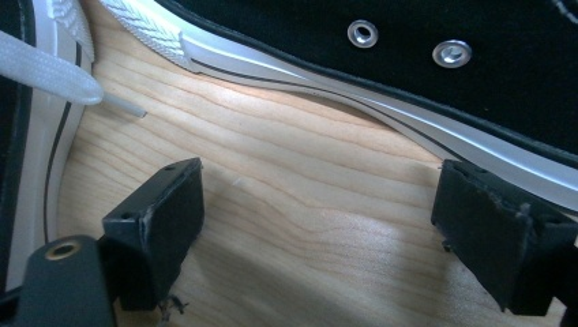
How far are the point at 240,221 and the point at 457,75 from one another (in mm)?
83

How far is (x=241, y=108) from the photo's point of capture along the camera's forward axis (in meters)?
0.126

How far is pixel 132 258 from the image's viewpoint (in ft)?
0.207

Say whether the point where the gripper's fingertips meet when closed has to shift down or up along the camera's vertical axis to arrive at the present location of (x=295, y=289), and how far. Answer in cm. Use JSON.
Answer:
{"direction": "down", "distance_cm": 3.7}

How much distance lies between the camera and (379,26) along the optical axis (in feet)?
0.249

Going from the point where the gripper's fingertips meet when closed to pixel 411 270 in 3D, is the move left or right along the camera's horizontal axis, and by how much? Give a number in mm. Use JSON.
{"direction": "right", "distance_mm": 33}

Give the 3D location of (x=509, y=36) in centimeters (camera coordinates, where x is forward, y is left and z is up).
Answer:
(6.5, -4.9, 2.8)

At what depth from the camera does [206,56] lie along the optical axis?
0.377ft

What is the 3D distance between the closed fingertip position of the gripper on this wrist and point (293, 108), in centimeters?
3.3

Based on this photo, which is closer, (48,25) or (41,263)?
(41,263)

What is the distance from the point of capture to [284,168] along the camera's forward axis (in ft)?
0.377

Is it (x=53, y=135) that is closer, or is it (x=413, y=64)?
(x=413, y=64)

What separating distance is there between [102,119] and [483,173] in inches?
5.59

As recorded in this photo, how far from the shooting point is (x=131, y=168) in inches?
4.55

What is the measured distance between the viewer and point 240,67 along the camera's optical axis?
11.5 centimetres

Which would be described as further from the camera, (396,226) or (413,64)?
(396,226)

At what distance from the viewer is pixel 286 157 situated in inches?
4.59

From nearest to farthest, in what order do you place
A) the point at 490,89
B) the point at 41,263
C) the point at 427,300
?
the point at 41,263 → the point at 490,89 → the point at 427,300

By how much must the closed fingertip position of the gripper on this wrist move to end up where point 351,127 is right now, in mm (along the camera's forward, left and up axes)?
(8, -17, 21)

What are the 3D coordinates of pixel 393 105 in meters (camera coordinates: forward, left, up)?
(0.099, -0.035, 0.019)

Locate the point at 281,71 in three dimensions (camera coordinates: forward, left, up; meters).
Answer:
(0.109, 0.003, 0.034)

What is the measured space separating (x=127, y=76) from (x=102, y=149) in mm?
38

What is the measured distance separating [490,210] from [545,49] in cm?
3.7

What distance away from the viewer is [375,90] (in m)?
0.094

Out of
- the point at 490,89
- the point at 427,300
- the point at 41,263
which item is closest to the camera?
the point at 41,263

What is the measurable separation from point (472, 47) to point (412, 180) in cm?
5.4
